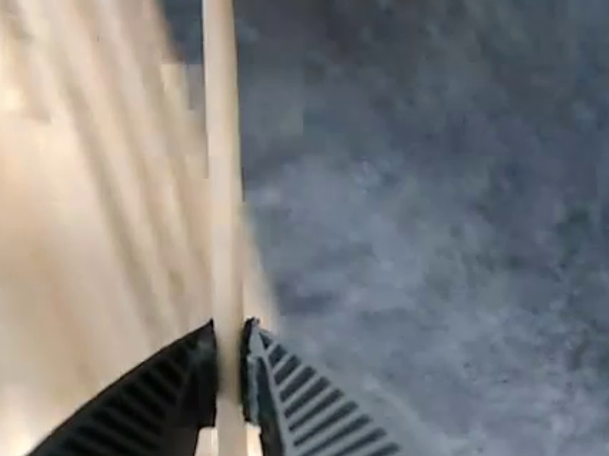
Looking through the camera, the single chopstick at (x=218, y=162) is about 5.0 inches away.
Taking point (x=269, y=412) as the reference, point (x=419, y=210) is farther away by 0.9 inches.
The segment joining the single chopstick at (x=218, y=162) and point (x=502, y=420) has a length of 3.1 inches.
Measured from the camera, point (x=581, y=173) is 5.0 inches away.
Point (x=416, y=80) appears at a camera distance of 5.0 inches.
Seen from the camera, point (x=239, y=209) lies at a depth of 5.1 inches.
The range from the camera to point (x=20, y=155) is 5.1 inches.
